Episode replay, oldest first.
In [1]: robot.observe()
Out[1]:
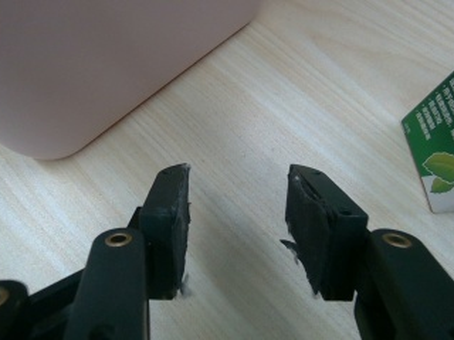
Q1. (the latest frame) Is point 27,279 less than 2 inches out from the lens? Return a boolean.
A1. False

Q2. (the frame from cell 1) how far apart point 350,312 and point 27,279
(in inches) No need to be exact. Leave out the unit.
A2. 5

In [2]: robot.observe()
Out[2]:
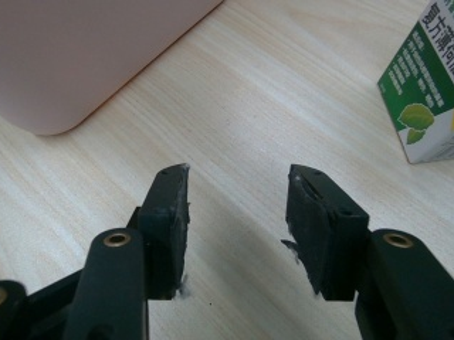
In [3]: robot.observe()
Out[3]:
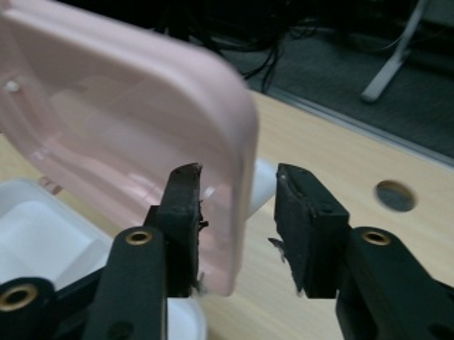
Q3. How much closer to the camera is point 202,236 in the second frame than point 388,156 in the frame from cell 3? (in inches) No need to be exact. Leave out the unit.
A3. 13

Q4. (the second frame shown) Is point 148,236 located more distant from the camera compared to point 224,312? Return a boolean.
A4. False

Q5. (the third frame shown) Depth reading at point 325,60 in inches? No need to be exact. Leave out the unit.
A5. 71

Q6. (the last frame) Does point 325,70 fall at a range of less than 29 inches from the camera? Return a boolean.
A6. False

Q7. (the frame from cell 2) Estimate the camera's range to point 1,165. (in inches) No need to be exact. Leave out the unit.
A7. 5

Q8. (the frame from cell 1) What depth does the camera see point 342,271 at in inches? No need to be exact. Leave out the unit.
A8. 3

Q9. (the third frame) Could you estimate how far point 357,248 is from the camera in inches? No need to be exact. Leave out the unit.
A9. 3

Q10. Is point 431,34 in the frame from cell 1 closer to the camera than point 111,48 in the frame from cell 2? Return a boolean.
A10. False

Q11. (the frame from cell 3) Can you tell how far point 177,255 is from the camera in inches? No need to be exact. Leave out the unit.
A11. 3

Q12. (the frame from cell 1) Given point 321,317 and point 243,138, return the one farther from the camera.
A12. point 243,138

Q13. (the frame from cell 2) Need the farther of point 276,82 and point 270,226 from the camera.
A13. point 276,82

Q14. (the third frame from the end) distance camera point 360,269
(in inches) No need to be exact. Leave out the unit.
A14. 3

